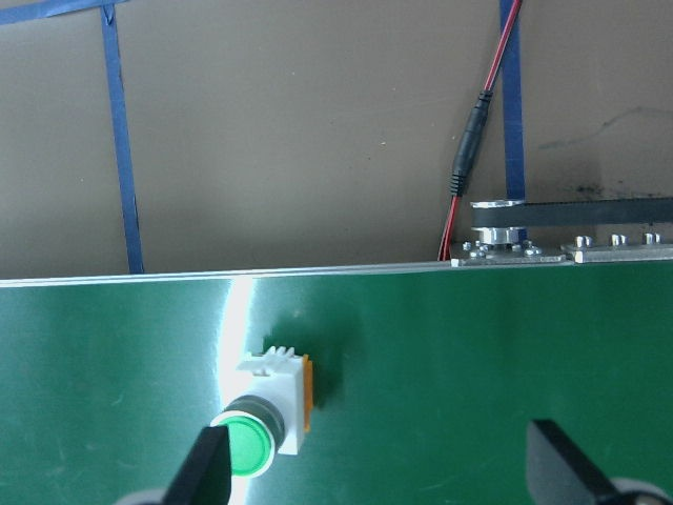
Query: Where along the depth axis is the surface at column 460, row 354, counting from the camera? I need it in metres. A rough figure will do. Digits only.
Result: 0.23
Query: Camera distance of the surface at column 362, row 472? I need it in metres. A rough figure will do. Digits only.
Result: 0.24
Query: between the surface at column 118, row 181 and the surface at column 164, row 425 which is further from camera
Result: surface at column 118, row 181
